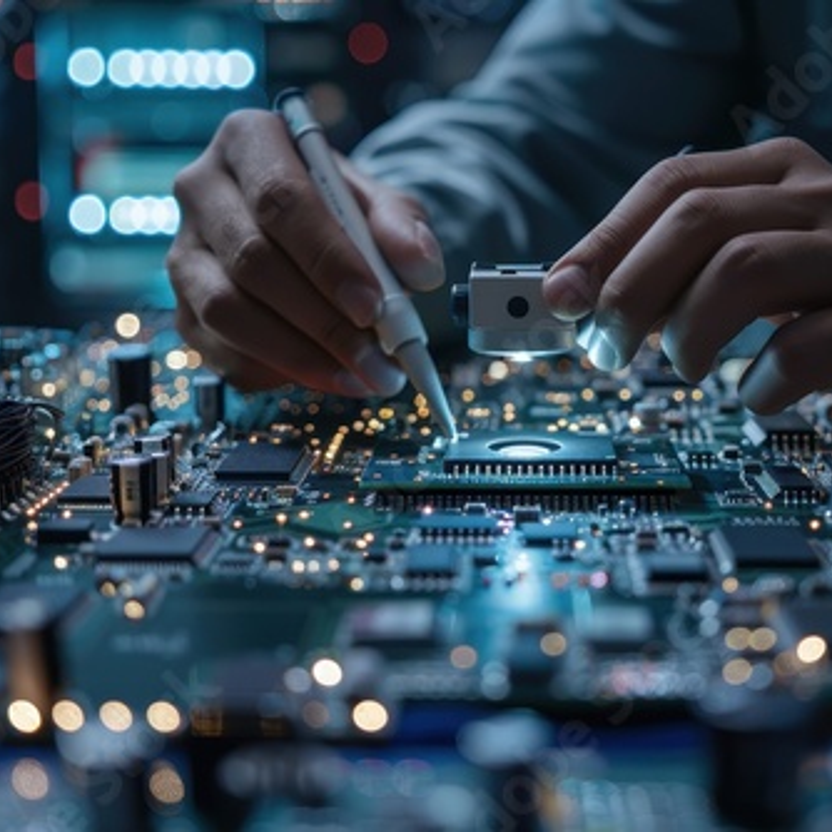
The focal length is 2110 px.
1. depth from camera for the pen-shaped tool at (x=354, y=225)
about 70.6cm
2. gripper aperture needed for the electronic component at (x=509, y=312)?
about 4.0cm
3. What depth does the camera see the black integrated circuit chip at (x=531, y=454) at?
about 63.8cm
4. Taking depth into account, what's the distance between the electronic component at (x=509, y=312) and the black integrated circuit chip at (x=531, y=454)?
about 4.3cm
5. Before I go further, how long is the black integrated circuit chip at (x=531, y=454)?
about 5.0cm
